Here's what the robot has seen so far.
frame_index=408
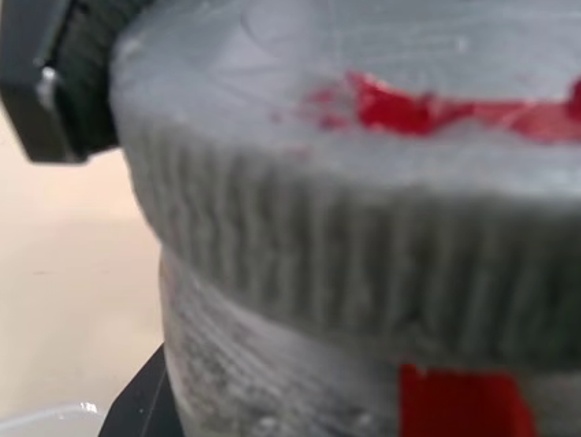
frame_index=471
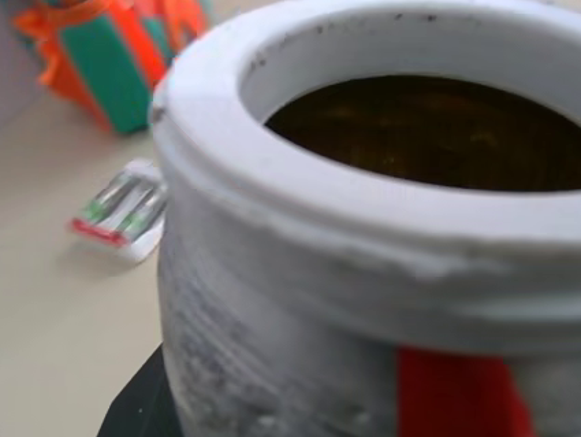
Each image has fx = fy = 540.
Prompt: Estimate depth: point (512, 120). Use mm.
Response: 68

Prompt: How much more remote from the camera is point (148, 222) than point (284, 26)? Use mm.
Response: 241

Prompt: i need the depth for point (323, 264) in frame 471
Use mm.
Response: 52

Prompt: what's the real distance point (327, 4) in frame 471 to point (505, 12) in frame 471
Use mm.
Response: 21

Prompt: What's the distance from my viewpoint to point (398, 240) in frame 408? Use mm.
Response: 47

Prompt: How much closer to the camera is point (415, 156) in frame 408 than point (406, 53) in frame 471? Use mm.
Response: 20

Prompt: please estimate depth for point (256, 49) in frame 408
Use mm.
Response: 60

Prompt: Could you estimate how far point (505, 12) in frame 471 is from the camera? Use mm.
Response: 64

